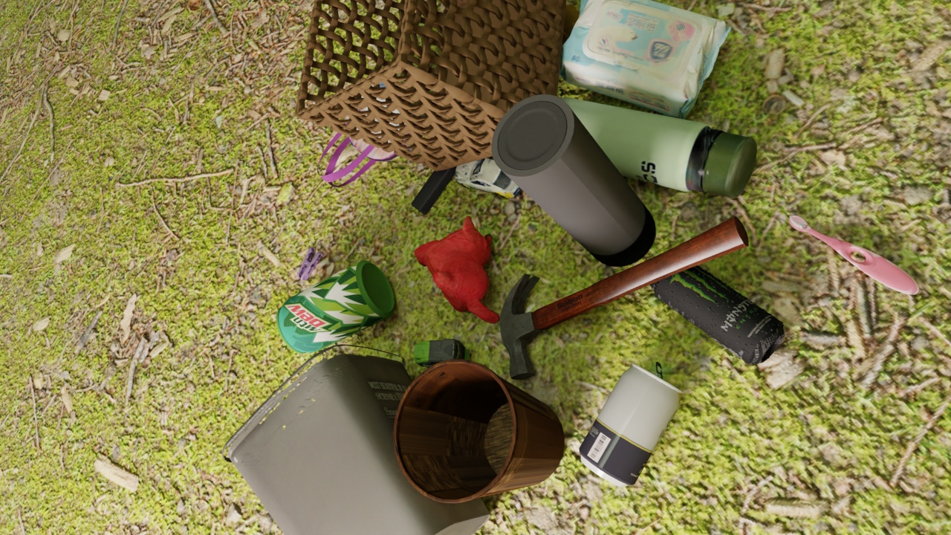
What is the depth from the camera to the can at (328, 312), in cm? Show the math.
Edges: (282, 335), (389, 281)
Actual size across the line of sight ≈ 16.1 cm
Size in pixels = √((389 − 282)² + (335 − 281)²) = 120 px
Focal length ≈ 680 px
Distance = focal length × actual size / size in pixels = 680 × 16.1 / 120 = 91.2 cm
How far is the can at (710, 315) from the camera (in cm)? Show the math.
Edges: (672, 276), (775, 350)
Actual size across the line of sight ≈ 12.9 cm
Size in pixels = √((775 − 672)² + (350 − 276)²) = 127 px
Distance = focal length × actual size / size in pixels = 680 × 12.9 / 127 = 69.1 cm
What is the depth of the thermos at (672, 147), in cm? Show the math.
Edges: (572, 111), (757, 147)
Actual size across the line of sight ≈ 21.3 cm
Size in pixels = √((757 − 572)² + (147 − 111)²) = 188 px
Distance = focal length × actual size / size in pixels = 680 × 21.3 / 188 = 77.0 cm
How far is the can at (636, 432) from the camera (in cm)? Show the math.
Edges: (658, 375), (600, 477)
Actual size across the line of sight ≈ 11.9 cm
Size in pixels = √((658 − 600)² + (477 − 375)²) = 117 px
Distance = focal length × actual size / size in pixels = 680 × 11.9 / 117 = 69.2 cm
